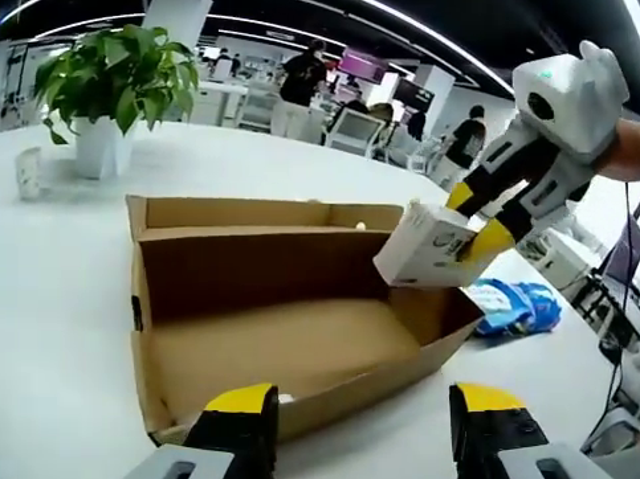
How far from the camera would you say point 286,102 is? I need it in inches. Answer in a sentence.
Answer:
I'd say 103.3 inches.
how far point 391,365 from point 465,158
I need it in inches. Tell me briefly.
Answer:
roughly 144.4 inches
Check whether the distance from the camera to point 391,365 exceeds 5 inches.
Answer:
Yes.
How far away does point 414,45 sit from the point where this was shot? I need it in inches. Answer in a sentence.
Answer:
It's roughly 178.7 inches from the lens.
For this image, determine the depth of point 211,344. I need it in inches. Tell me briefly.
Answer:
9.1 inches from the camera.
